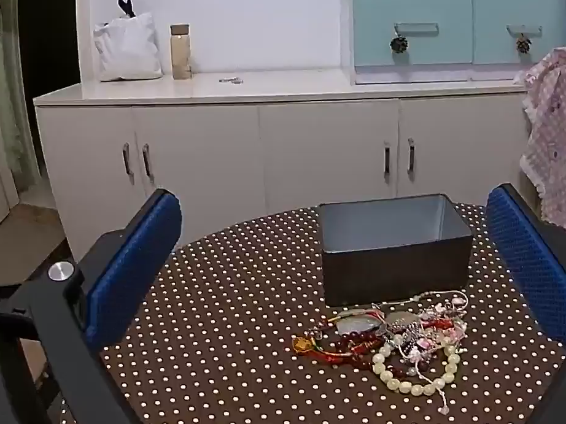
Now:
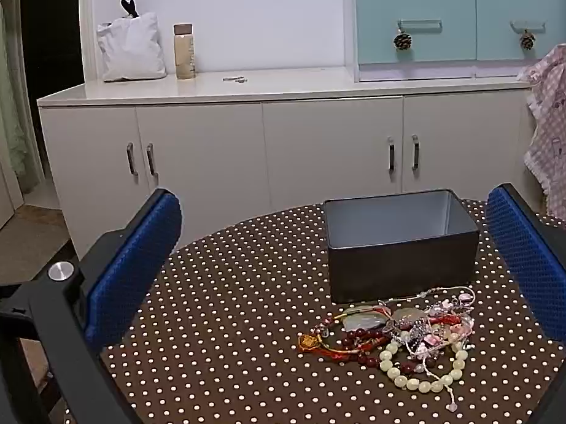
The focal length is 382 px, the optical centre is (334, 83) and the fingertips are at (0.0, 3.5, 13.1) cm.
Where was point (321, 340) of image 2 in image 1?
[314, 343]
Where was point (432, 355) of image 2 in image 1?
[424, 359]
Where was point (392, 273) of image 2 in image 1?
[386, 277]
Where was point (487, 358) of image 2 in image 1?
[479, 361]
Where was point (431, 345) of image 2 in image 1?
[423, 348]
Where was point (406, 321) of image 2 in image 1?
[399, 325]
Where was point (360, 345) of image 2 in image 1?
[353, 348]
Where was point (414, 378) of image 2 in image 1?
[407, 382]
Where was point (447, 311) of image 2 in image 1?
[440, 315]
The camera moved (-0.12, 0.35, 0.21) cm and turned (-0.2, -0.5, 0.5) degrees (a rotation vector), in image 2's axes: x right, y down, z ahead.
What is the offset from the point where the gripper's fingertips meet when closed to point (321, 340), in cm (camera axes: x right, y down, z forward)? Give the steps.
In image 1: (314, 343)
Lens distortion: too large to triangulate
Estimated depth ≈ 25.0 cm
Right of the camera ≈ -1.0 cm
Down from the camera ≈ 20.3 cm
Offset = (right, down, depth) − fingertips = (-1.0, 20.3, 25.0) − (0.0, 3.5, 13.1) = (-1.0, 16.8, 11.9) cm
Would closing now pinch that exact spot? no
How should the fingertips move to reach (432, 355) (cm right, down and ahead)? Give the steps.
In image 1: (424, 359)
Lens distortion: too large to triangulate
Estimated depth ≈ 23.3 cm
Right of the camera ≈ 7.6 cm
Down from the camera ≈ 21.2 cm
Offset = (right, down, depth) − fingertips = (7.6, 21.2, 23.3) − (0.0, 3.5, 13.1) = (7.6, 17.7, 10.2) cm
Would closing now pinch that exact spot? no
